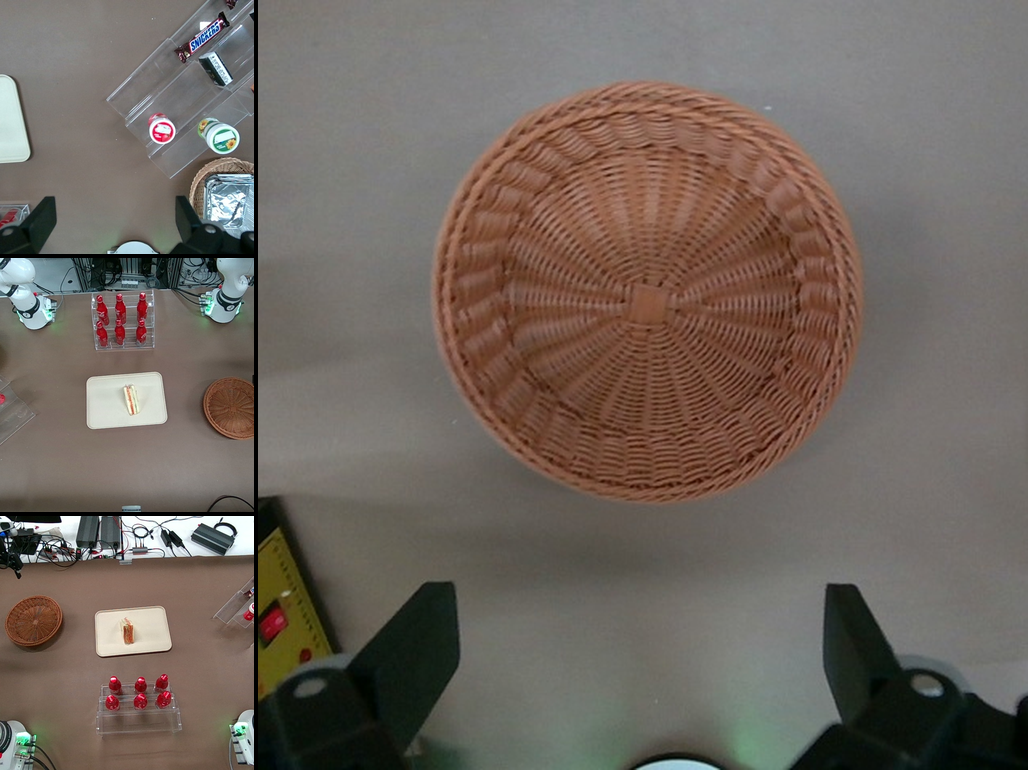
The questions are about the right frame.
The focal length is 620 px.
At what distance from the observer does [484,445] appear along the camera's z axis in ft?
1.747

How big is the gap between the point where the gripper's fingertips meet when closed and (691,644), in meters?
0.484

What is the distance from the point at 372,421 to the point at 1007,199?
20.62 inches

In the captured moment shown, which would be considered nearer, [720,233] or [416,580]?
[720,233]

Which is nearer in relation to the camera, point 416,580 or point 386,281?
point 386,281

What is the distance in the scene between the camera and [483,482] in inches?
21.50

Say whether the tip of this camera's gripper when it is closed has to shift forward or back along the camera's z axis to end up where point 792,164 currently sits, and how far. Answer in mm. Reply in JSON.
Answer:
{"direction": "forward", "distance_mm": 218}

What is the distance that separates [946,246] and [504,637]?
52.8 centimetres

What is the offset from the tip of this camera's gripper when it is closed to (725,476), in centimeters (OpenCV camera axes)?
(6.2, 1.5, 30.5)

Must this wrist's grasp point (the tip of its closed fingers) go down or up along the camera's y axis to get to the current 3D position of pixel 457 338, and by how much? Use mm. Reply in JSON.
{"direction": "up", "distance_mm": 86}

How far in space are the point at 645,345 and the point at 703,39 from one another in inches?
8.43

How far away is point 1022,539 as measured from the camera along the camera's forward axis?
0.538 m

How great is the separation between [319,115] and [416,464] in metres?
0.272

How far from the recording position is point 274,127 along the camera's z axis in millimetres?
450

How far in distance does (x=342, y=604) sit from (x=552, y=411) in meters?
0.302

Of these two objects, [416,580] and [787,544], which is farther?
[416,580]

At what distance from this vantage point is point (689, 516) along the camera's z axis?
54.7cm

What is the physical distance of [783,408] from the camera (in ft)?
1.521

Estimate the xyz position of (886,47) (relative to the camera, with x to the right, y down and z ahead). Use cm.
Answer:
(16.2, -22.5, 40.4)

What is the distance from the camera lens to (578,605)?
0.591 meters

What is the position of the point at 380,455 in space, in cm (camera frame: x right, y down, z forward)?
(-22.0, 5.9, 54.2)

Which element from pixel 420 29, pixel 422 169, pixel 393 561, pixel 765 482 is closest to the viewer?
pixel 420 29

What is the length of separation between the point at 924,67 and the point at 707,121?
16.3cm

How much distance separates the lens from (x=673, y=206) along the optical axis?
0.440 m

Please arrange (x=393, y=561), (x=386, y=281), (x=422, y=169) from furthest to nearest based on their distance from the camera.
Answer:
(x=393, y=561), (x=386, y=281), (x=422, y=169)

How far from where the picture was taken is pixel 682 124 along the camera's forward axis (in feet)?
1.283

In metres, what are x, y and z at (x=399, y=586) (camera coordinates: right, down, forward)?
(-0.225, 0.187, 0.593)
